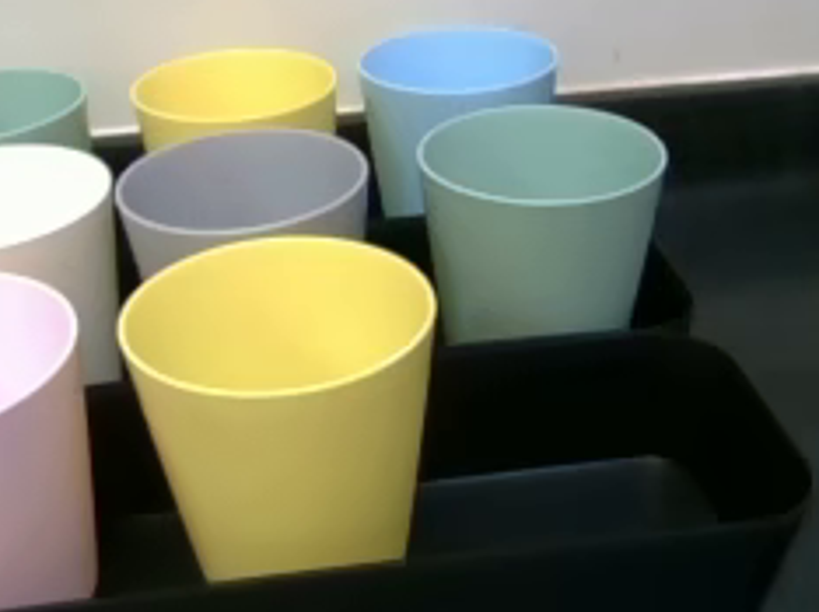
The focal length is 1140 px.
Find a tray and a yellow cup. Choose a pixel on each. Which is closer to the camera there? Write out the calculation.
Tray: at (614, 477), depth ≈ 34.9 cm
Yellow cup: at (274, 330), depth ≈ 30.1 cm
Comparison: 30.1 < 34.9
Answer: yellow cup
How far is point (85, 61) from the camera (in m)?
0.460
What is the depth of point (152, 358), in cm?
27.4
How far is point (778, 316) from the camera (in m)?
0.420
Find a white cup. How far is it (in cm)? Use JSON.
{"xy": [1, 208], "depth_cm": 35.5}
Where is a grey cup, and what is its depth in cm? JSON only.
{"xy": [257, 183], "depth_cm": 36.7}
